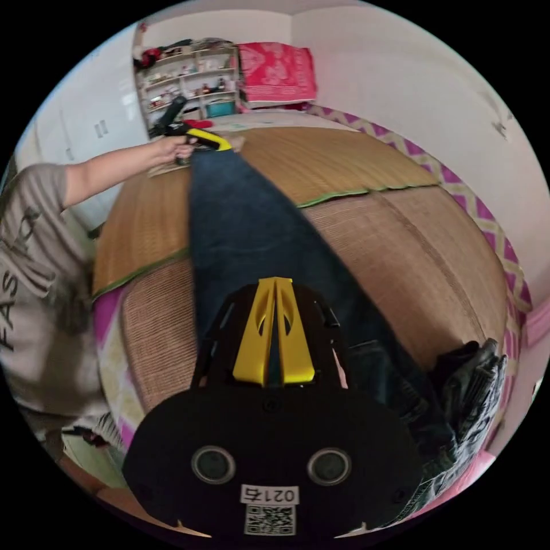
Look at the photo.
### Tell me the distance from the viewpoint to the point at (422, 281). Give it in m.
Somewhere near 0.370 m.

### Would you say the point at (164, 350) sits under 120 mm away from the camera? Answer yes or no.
No

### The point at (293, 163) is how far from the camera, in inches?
24.9 in or so.

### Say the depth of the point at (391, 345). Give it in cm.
Depth: 27.6 cm.

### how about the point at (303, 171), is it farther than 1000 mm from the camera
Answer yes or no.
No

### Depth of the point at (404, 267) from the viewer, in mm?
Roughly 389 mm.

